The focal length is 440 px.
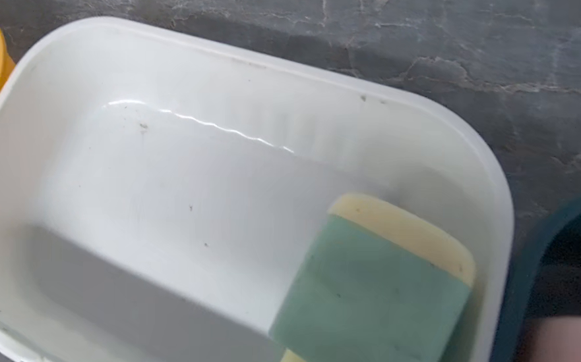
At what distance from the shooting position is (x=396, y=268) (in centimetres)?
17.3

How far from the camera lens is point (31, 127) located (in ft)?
0.781

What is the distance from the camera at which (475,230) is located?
205mm

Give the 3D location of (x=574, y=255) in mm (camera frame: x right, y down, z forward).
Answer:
(130, 33, 254)

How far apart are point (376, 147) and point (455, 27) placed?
0.368ft

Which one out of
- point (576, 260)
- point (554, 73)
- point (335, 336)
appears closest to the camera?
point (335, 336)

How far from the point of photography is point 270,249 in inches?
9.98

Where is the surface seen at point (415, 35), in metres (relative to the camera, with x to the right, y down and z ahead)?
(0.072, -0.085, 0.305)

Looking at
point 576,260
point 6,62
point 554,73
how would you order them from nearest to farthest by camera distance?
point 6,62 → point 576,260 → point 554,73

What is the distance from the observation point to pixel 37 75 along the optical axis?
23.0 cm

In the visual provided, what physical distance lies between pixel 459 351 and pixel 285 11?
0.720 ft

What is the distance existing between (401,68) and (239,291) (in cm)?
16.1

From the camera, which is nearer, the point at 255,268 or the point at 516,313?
the point at 516,313

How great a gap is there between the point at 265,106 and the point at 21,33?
8.35 inches

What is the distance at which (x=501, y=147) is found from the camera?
281mm

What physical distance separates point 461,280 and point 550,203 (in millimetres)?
124

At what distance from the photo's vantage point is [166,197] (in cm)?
26.2

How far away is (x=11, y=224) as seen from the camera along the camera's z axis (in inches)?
9.45

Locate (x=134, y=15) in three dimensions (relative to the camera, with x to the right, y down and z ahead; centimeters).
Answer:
(-11.6, -11.5, 31.0)

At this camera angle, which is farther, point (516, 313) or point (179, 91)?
point (179, 91)

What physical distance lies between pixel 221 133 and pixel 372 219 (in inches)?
5.01

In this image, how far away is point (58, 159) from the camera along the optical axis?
26.6 centimetres
